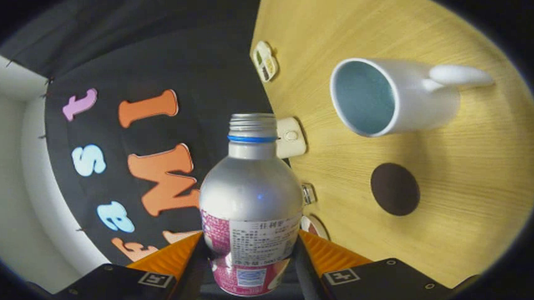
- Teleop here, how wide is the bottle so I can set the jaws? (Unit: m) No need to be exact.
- About 0.06 m
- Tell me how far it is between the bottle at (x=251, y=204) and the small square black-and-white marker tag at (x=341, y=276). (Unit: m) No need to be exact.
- About 0.06 m
